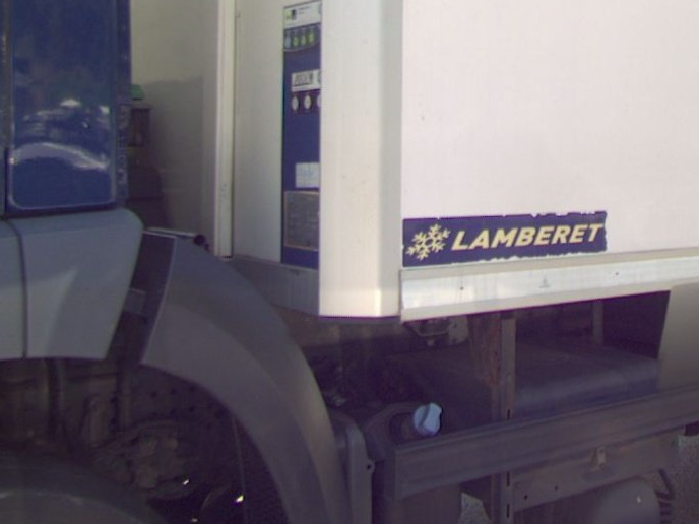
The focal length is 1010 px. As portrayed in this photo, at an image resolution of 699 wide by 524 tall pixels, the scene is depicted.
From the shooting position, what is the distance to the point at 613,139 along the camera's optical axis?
2.36 meters

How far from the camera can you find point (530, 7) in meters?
2.11

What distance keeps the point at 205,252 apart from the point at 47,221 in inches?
35.2

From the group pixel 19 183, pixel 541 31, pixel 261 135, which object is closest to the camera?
pixel 19 183

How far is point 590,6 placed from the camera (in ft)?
7.51

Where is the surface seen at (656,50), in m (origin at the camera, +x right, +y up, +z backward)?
(0.77, 0.51, -2.42)

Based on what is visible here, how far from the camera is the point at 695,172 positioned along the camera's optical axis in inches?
99.1

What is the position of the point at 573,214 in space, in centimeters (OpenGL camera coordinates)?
(52, 10, -228)

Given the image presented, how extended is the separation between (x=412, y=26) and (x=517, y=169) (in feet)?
1.25

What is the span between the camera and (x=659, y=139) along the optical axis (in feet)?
7.92

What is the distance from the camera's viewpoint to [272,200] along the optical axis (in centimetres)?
249

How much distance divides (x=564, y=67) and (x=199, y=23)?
2.63 ft

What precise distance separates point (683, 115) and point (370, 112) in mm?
815

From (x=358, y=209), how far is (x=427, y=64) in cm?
36

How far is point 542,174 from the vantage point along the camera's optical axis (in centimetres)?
221

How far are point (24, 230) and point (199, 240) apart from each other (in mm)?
975

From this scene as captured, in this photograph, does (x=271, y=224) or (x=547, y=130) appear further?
(x=271, y=224)

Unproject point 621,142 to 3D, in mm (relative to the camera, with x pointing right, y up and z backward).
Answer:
(662, 276, -2374)

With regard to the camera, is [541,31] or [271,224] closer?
[541,31]

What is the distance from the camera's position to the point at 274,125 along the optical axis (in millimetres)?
2502

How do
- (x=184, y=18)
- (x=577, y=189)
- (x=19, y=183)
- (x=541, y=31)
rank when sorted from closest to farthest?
1. (x=19, y=183)
2. (x=184, y=18)
3. (x=541, y=31)
4. (x=577, y=189)

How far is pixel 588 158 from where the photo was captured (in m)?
2.30

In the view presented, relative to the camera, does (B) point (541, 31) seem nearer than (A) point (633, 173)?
Yes
